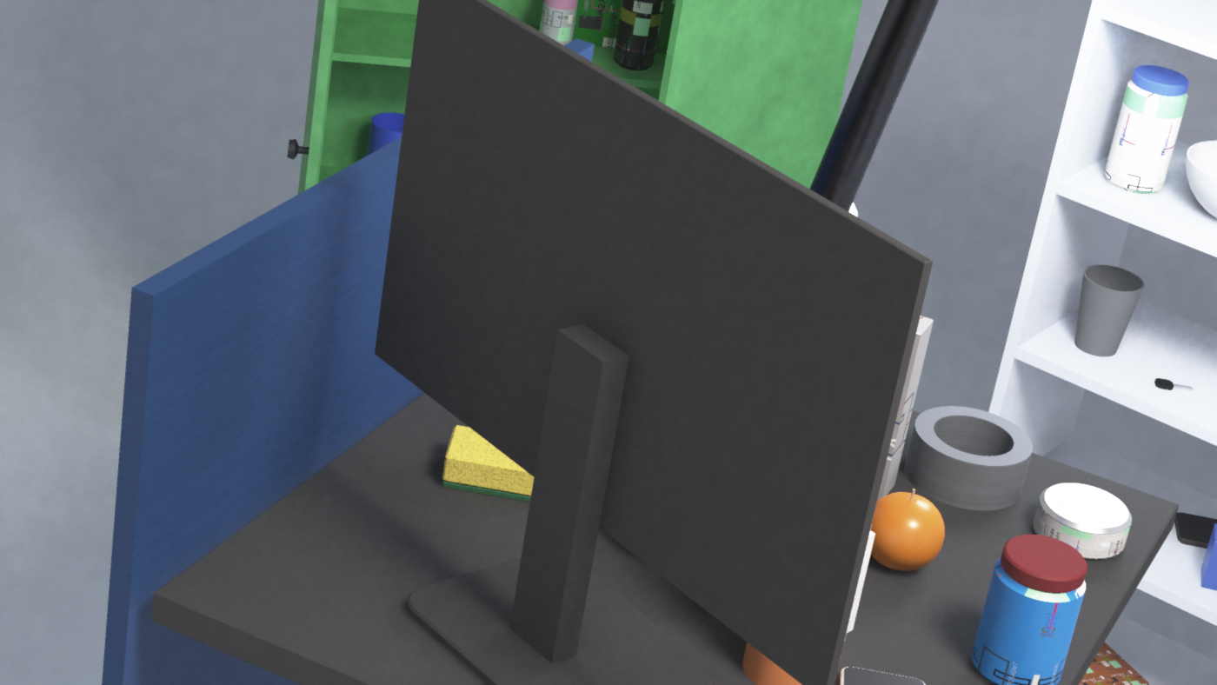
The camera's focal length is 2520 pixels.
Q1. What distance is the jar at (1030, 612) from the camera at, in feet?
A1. 6.6 feet

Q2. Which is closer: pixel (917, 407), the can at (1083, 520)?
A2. the can at (1083, 520)

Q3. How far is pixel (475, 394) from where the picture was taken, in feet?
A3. 6.7 feet

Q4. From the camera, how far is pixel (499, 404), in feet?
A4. 6.6 feet

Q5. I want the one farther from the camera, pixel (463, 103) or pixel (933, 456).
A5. pixel (933, 456)

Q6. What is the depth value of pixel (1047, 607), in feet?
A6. 6.6 feet

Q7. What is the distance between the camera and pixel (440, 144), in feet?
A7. 6.6 feet

